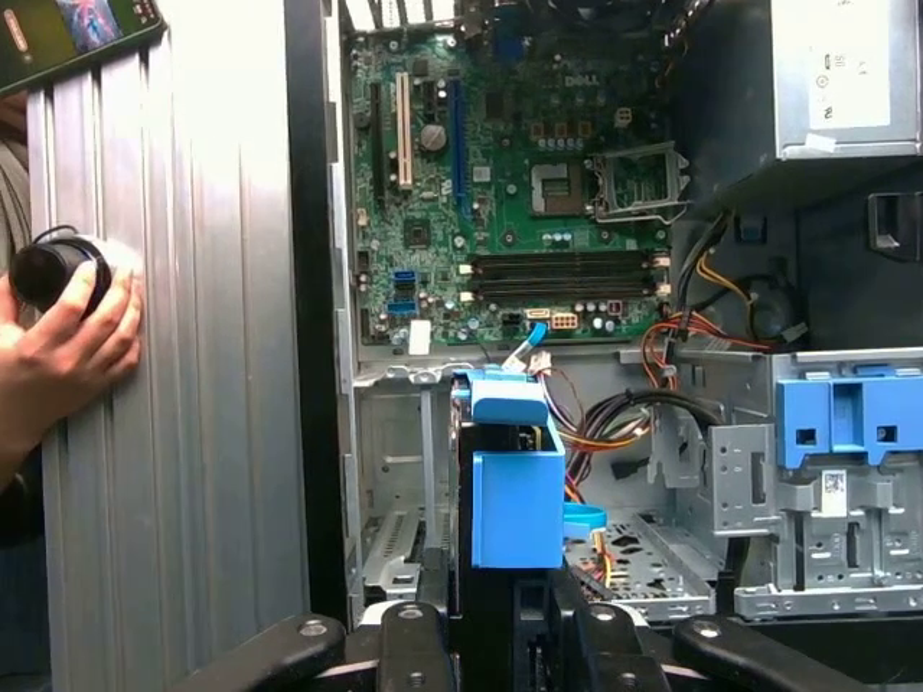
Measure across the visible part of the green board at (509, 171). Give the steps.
Real size ≈ 22.2 cm
Opposite edges: (508, 55), (512, 341)
Size in pixels = √((512 − 508)² + (341 − 55)²) = 286 px
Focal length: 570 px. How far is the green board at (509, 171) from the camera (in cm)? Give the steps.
Depth = focal length × real size ÷ size in pixels = 570 × 22.2 ÷ 286 = 44.2 cm
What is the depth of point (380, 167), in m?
0.437
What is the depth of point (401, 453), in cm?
46.3
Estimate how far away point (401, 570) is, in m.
0.334
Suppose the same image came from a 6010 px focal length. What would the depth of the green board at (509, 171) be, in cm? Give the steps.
Depth = focal length × real size ÷ size in pixels = 6010 × 22.2 ÷ 286 = 466.5 cm
